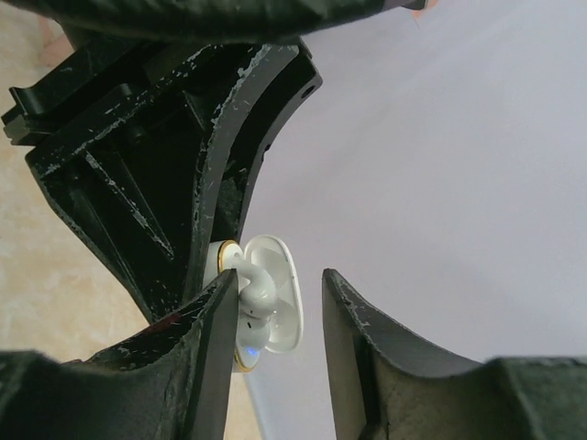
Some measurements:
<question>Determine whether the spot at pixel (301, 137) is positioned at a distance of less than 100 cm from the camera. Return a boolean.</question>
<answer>true</answer>
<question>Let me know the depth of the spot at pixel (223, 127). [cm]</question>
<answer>12.7 cm</answer>
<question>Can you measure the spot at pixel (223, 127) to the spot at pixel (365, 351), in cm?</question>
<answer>8.3 cm</answer>
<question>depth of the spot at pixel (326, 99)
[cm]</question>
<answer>65.0 cm</answer>
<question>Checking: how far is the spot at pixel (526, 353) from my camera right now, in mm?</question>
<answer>536 mm</answer>
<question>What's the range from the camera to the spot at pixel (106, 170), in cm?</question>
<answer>13.6 cm</answer>
